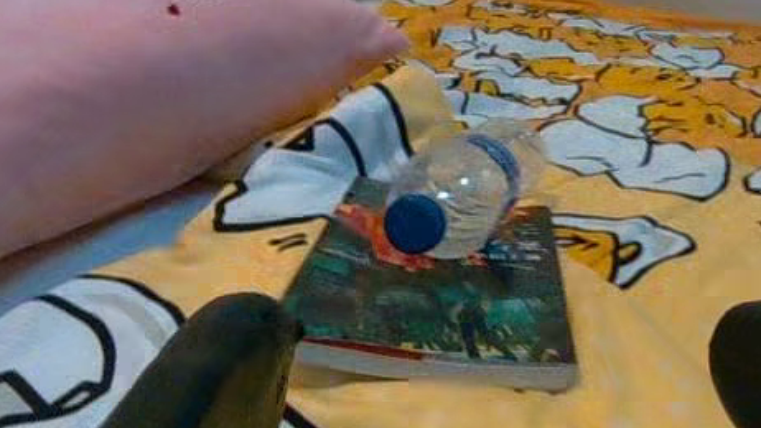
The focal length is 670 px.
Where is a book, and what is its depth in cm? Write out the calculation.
Location: (382, 311)
Opposite edges: (302, 269), (564, 297)
Size in the image = √((564 − 302)² + (297 − 269)²) = 263 px
True size ≈ 14.1 cm
Depth = focal length × true size ÷ size in the image = 670 × 14.1 ÷ 263 = 35.9 cm
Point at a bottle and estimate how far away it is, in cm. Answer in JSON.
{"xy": [458, 186], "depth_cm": 35.4}
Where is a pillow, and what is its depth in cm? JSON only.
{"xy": [96, 79], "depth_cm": 37.5}
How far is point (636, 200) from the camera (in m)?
0.532
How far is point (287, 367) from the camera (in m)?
0.101
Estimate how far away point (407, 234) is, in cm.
33.2
